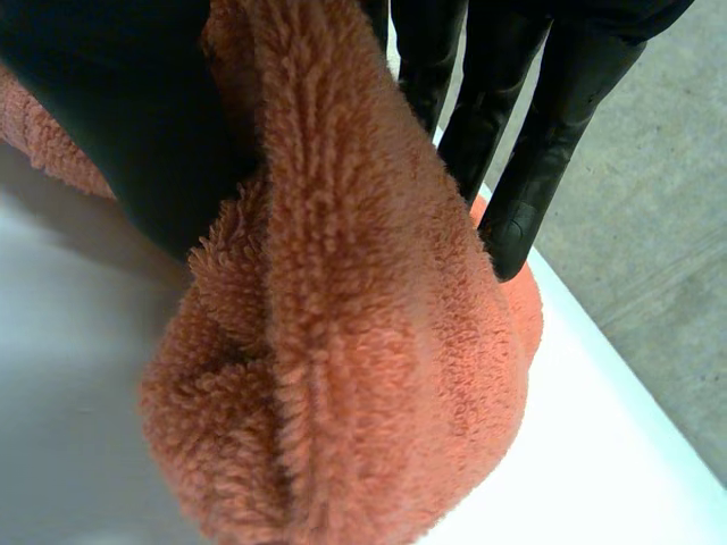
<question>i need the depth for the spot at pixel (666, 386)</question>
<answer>roughly 51.9 centimetres</answer>
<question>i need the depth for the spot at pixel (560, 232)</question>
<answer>roughly 62.9 centimetres</answer>
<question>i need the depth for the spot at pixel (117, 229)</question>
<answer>roughly 13.3 centimetres</answer>
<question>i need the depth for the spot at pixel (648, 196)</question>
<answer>roughly 56.3 centimetres</answer>
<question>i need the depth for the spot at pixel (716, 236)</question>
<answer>roughly 51.0 centimetres</answer>
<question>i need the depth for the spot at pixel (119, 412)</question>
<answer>roughly 10.2 centimetres</answer>
